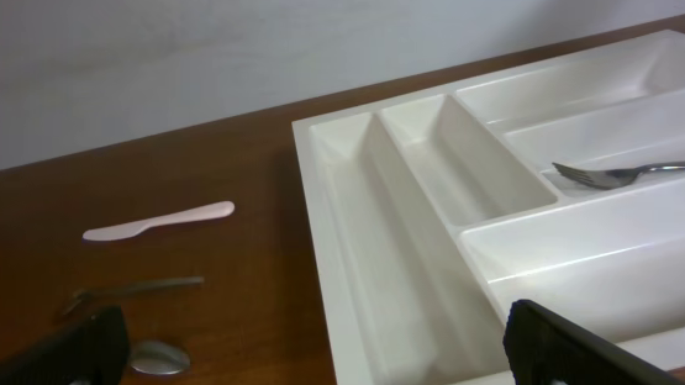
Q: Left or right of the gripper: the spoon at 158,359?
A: Left.
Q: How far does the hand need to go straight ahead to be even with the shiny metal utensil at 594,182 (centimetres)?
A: 23.3 cm.
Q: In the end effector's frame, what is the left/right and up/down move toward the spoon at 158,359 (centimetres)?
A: Left 11.3 cm and down 16.3 cm.
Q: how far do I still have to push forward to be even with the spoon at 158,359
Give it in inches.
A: 4.9 in.
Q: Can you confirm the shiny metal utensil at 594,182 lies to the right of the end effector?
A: Yep.
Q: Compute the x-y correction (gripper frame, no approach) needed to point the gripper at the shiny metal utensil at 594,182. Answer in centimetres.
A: Right 23.4 cm and down 7.6 cm.
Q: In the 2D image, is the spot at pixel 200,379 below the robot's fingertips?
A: Yep.
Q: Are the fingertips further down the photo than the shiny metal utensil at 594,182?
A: Yep.
